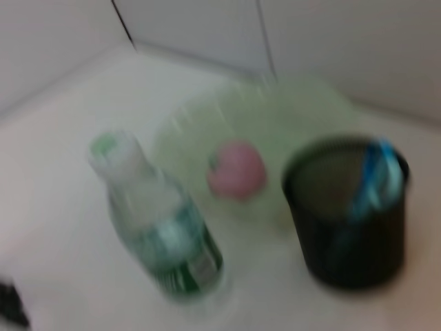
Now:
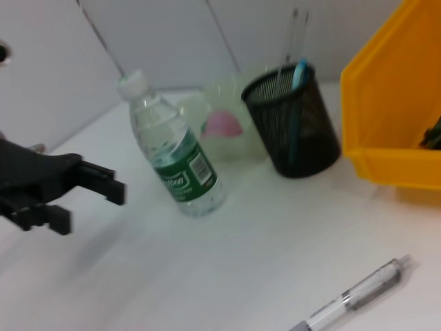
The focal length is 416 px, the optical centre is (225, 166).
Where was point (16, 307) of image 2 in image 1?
out of view
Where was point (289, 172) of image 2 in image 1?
[325, 277]
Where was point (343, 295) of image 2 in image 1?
out of view
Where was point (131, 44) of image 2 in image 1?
out of view
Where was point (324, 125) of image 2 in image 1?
[397, 236]
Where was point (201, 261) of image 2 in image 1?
out of view
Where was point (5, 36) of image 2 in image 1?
out of view
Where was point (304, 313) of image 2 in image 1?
out of view
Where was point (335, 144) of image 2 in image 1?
[402, 253]
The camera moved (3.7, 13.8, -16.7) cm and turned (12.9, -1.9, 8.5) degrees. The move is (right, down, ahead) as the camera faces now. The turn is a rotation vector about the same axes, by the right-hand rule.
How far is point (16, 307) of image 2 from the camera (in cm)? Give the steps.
Match in image 1: out of view, so can't triangulate
Depth ≈ 50.5 cm
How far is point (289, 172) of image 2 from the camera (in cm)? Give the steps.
Match in image 1: (325, 277)
Lens distortion: small
Without the rotation = (325, 277) rotated by (-12.9, 1.9, -8.5) degrees = (374, 368)
Parallax in y = 368 − 172 = 196 px
Pixels from centre = 368 − 166 = 202 px
Depth = (focal length × move down − pixels from centre × move ahead) / parallax = (416 × 13.8 − 202 × (-16.7)) / 196 = (5740.8 − (-3373.4)) / 196 = 9114.2 / 196 = 46.5 cm
